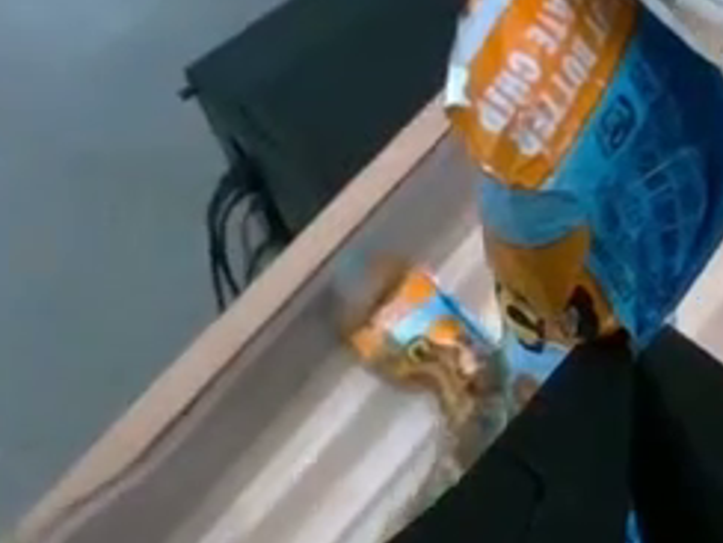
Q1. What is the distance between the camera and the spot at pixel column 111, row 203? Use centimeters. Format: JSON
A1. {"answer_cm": 127.6}

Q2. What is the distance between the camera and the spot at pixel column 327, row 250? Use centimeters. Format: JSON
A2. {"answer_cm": 34.1}

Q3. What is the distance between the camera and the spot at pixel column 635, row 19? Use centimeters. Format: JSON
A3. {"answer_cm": 9.8}

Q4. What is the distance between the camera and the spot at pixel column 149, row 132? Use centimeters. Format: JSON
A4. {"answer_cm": 129.8}

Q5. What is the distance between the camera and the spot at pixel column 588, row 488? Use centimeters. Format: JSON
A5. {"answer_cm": 6.6}

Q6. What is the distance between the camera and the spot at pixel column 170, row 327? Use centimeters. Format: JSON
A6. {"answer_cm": 122.5}

